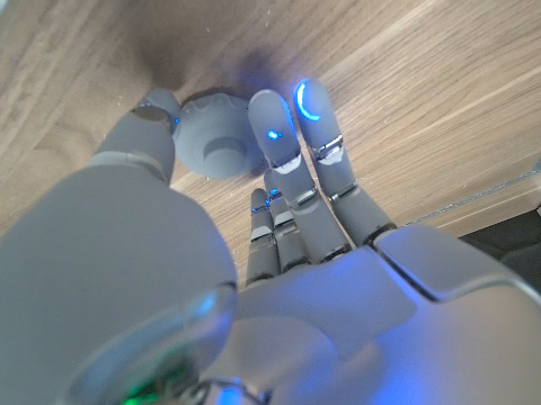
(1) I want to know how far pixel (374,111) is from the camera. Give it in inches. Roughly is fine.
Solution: approximately 7 inches
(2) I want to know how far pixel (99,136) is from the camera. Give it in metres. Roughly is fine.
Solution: approximately 0.16 metres
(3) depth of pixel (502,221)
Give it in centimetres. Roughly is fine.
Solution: approximately 53 centimetres
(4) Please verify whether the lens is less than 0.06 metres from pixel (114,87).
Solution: no
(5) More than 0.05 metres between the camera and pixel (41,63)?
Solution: yes
